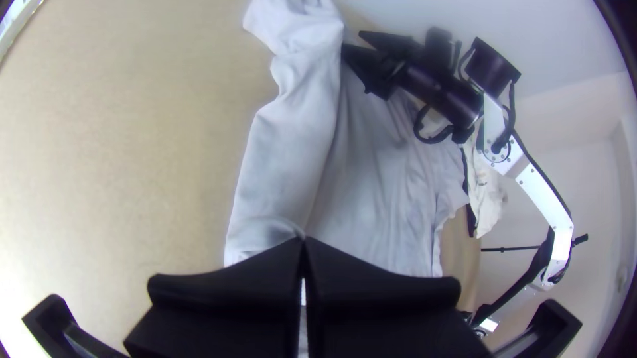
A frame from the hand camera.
Question: i need the depth for the point at <176, 12>
In metres, please. Format: JSON
Answer: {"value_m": 0.182}

Question: The point at <252, 21> and the point at <131, 121>: which is further from the camera? Format: JSON
Answer: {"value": "point at <252, 21>"}

Question: depth of the point at <479, 167>
In metres, please. Format: JSON
Answer: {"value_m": 0.459}

Question: Which one is less deep in the scene, the point at <185, 205> or the point at <396, 246>? Format: JSON
Answer: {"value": "point at <185, 205>"}

